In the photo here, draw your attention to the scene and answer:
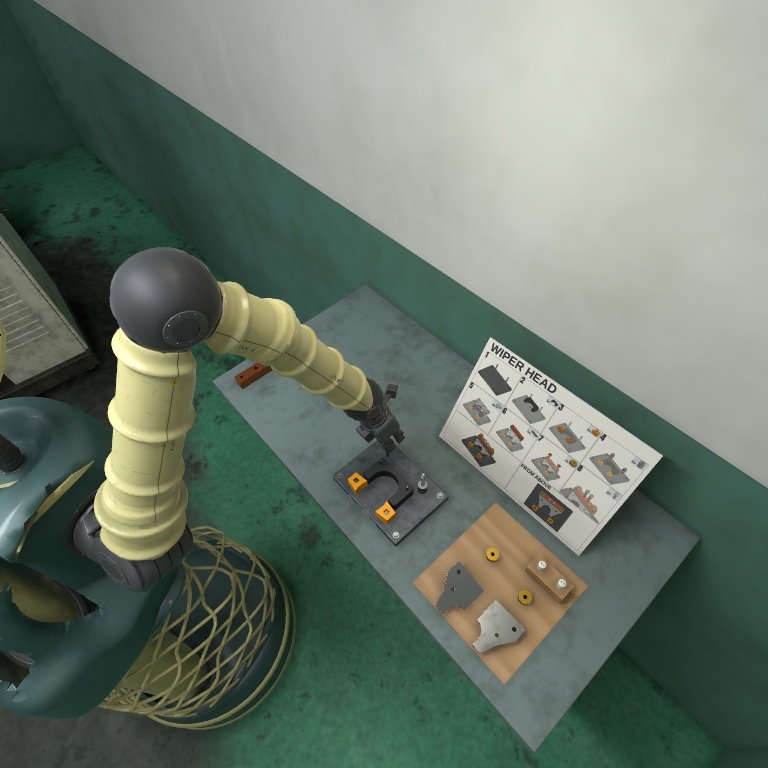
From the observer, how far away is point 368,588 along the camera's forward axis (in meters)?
1.893

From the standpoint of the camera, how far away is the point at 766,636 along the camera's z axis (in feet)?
3.720

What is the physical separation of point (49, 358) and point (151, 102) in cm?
128.8

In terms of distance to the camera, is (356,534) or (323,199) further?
(323,199)

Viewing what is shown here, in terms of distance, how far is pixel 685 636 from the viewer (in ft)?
4.548

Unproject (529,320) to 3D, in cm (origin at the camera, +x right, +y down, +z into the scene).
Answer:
(33.3, -14.5, 114.8)

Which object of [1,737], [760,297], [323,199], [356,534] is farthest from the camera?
[1,737]

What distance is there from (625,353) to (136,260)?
2.855 feet

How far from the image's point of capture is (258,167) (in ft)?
5.844

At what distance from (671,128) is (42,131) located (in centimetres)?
462.6

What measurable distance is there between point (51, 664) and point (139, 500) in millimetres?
408

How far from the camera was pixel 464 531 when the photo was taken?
114.3 cm

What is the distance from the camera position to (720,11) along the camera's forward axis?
58.9cm

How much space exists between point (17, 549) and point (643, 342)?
109.2 centimetres

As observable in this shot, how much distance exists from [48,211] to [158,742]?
11.165 feet

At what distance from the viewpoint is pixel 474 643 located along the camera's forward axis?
98.8cm

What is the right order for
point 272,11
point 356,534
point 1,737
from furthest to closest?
point 1,737
point 272,11
point 356,534

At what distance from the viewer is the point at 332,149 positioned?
53.81 inches

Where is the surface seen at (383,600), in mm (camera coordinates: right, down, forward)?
(-2, 804, 1865)

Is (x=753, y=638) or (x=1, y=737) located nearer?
(x=753, y=638)

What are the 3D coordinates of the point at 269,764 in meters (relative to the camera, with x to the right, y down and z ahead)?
(-0.362, 1.203, 1.588)

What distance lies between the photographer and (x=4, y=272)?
6.791 ft

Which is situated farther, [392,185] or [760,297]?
[392,185]
